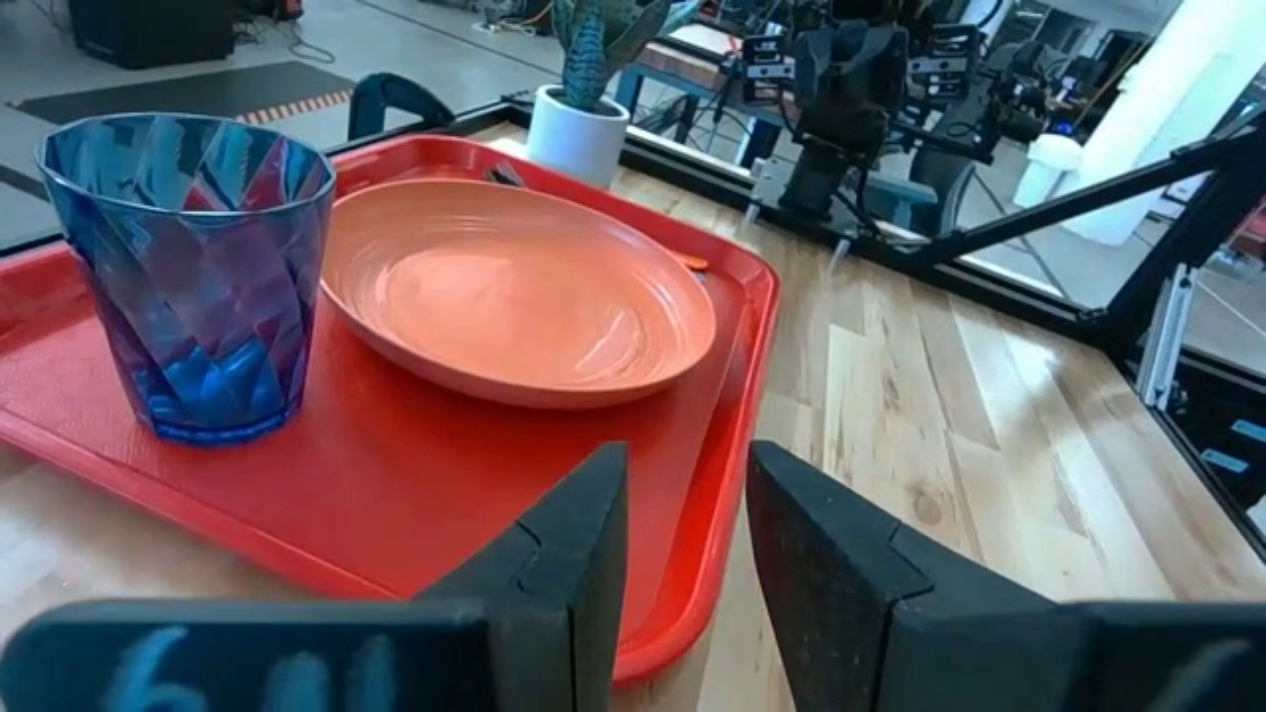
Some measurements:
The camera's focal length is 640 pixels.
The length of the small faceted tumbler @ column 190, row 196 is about 12 cm.
